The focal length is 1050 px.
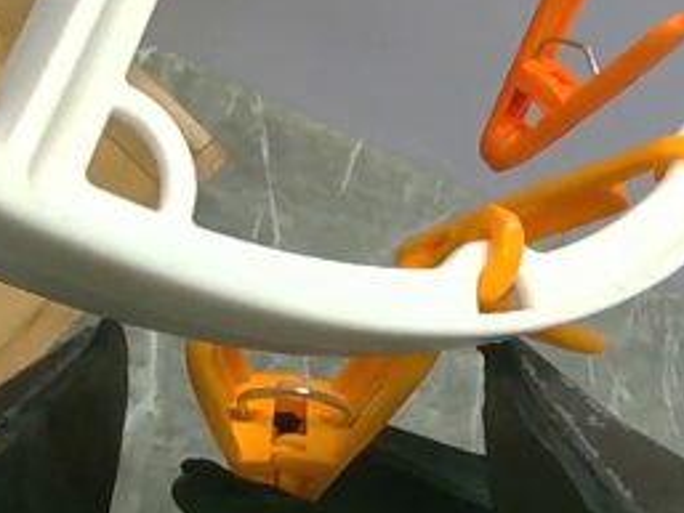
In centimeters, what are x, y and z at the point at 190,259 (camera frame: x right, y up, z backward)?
(-1.6, 0.0, -10.7)

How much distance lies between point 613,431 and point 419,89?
26.56 inches

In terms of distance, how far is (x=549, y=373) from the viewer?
0.125 m

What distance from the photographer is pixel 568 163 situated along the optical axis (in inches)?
32.75

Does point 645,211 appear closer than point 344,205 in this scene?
Yes

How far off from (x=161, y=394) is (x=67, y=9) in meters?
0.498

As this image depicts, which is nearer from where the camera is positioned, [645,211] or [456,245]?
[456,245]

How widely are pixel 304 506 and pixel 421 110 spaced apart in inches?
24.80

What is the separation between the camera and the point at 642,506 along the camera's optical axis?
8.6 cm

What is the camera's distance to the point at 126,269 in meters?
0.104

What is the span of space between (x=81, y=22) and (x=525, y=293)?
6.7cm

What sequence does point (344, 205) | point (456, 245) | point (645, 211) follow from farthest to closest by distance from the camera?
1. point (344, 205)
2. point (645, 211)
3. point (456, 245)

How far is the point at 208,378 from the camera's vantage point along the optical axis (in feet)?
0.574

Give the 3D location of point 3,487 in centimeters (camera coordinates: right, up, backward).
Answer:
(-3.2, -2.2, -9.8)

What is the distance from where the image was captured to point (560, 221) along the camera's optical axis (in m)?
0.174

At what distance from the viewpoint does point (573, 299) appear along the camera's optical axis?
0.142 meters

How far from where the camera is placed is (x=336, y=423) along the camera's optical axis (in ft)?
0.568

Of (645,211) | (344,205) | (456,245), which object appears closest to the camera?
(456,245)

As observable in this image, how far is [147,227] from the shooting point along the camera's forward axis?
10.5cm

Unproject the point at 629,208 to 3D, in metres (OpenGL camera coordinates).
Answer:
(0.045, 0.008, -0.164)

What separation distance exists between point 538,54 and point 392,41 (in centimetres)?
48.2

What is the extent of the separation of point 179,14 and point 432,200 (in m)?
0.251
